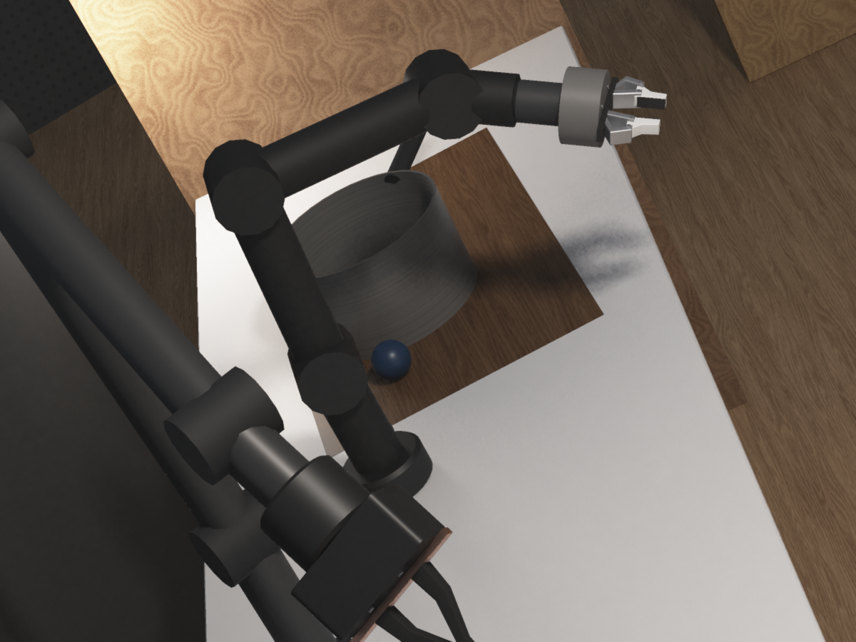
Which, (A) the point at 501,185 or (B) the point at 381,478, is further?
(A) the point at 501,185

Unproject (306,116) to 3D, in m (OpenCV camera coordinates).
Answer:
(-0.160, -0.269, 3.050)

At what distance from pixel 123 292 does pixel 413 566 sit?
0.303 meters

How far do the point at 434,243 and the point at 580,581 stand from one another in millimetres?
573

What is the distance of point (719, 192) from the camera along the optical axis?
12.663 ft

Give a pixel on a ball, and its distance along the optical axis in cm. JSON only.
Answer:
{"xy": [391, 359], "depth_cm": 242.6}

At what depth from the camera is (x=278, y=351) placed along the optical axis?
2.627 meters

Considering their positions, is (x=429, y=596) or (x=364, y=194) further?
(x=364, y=194)

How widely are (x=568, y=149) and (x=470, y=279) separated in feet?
0.874

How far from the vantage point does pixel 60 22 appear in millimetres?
5525

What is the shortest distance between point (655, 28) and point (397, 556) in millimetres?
3026

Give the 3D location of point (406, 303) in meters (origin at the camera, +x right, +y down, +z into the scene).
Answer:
(-0.023, -0.019, 2.480)

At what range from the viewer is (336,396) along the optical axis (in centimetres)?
219.2

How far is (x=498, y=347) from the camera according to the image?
2.414 metres

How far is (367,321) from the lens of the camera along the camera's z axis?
2.485 m

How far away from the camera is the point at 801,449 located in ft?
10.402

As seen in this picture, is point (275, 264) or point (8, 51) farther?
point (8, 51)

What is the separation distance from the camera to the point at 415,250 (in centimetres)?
246.7
